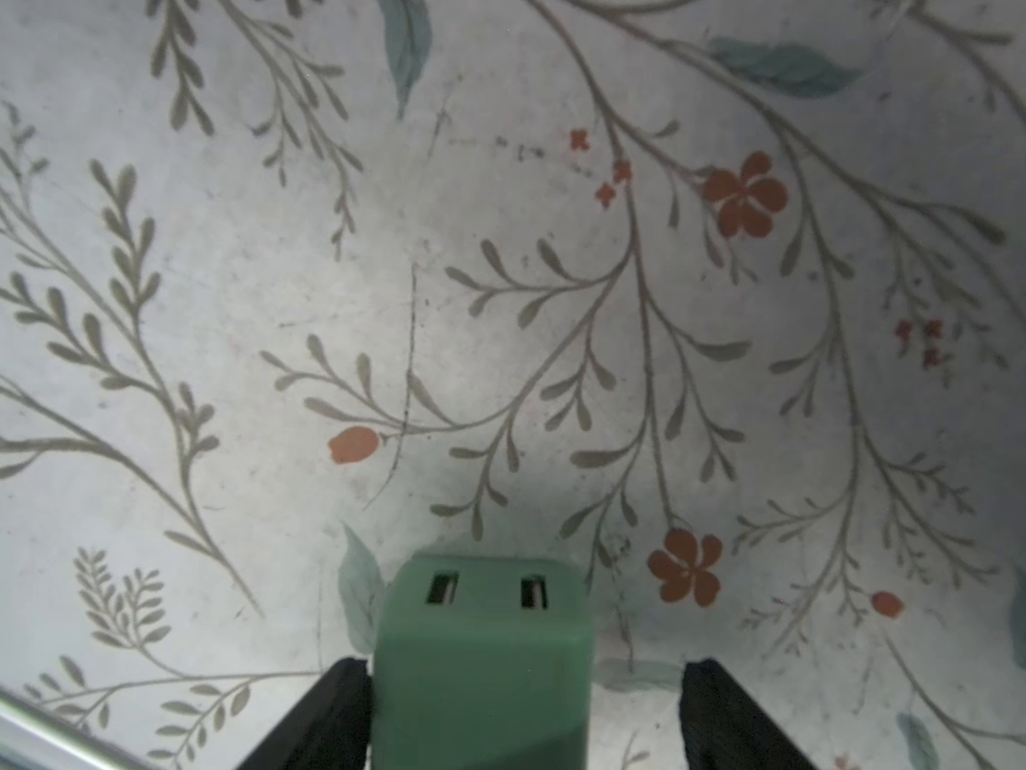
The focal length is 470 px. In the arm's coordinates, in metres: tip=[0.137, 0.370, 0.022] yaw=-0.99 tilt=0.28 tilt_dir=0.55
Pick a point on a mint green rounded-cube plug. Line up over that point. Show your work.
Mint green rounded-cube plug: at (485, 640)
Spot straight below the gripper: (541, 687)
Gap right in the picture ≈ -0.010 m
Gap up in the picture ≈ 0.016 m
Picture right, in the arm's axes = (cos(yaw), sin(yaw)) = (cos(-0.99), sin(-0.99)) = (0.549, -0.836)
Picture up, in the arm's axes = (-sin(yaw), cos(yaw)) = (0.836, 0.549)
Move = gap right · picture right + gap up · picture up = -0.010 · (0.549, -0.836) + 0.016 · (0.836, 0.549) = (0.008, 0.017) m
Target = tip + move = (0.137, 0.370) + (0.008, 0.017) = (0.145, 0.387) m
Length of the move = √(0.008² + 0.017²) = 0.019 m
Lined up already (within 0.02 m)? 0.019 < 0.02, so yes
